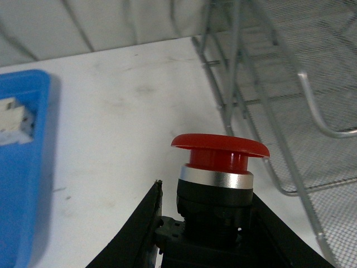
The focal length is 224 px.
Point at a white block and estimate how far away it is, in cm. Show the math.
Position in the image: (11, 120)
Edges: (17, 100), (17, 142)
Size in pixels = 142 - 100 = 42 px
True size: about 6.5 cm
Distance from the camera = focal length * true size / size in pixels = 224 * 6.5 / 42 = 34.7 cm
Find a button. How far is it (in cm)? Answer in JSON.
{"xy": [220, 162], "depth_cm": 7.7}
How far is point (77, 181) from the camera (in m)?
0.311
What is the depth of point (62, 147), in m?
0.335
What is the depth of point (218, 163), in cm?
7.7
